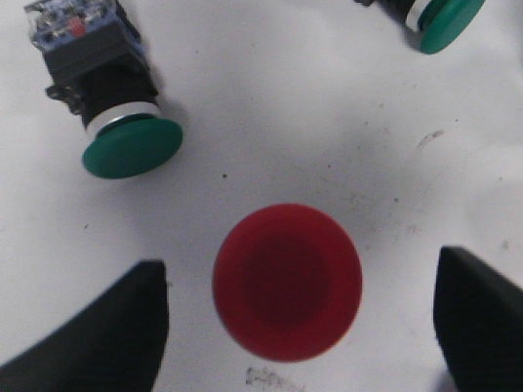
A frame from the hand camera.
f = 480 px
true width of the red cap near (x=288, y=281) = 1.6 inches
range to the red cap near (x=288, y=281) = 5.0 inches
